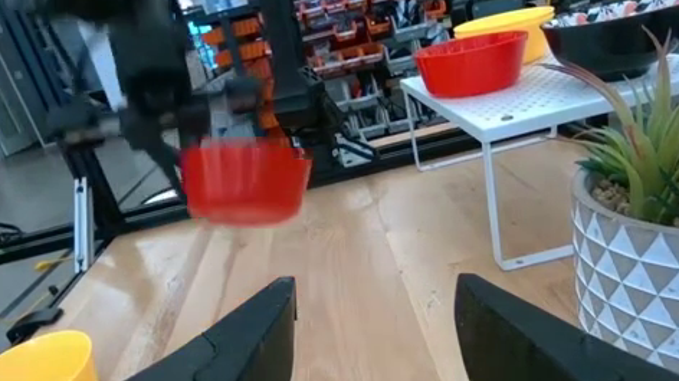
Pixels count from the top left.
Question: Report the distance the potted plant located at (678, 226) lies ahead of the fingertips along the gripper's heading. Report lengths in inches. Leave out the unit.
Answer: 4.5

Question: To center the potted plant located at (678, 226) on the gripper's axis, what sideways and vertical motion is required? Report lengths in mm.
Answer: right 160 / down 29

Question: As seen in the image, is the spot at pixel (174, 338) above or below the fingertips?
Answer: below

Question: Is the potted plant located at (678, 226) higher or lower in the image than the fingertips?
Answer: higher

